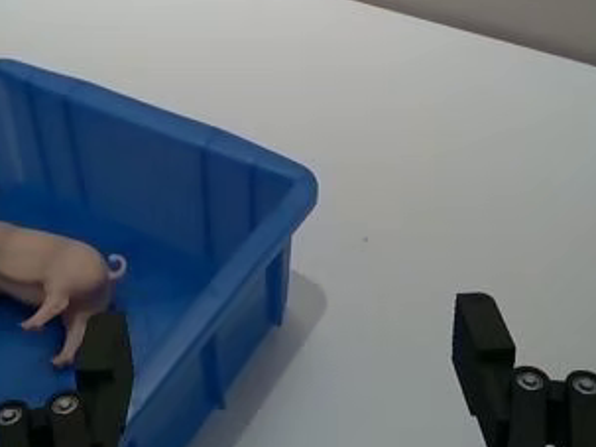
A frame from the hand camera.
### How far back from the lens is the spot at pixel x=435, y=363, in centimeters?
Roughly 33.8 centimeters from the viewpoint.

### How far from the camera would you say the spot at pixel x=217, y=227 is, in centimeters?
The camera is 35.1 centimeters from the spot at pixel x=217, y=227.

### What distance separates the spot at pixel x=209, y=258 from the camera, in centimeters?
Roughly 36.7 centimeters from the viewpoint.

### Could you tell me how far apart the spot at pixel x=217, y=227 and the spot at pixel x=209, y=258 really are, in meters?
That's roughly 0.022 meters.

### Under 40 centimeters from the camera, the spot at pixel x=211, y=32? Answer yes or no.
No

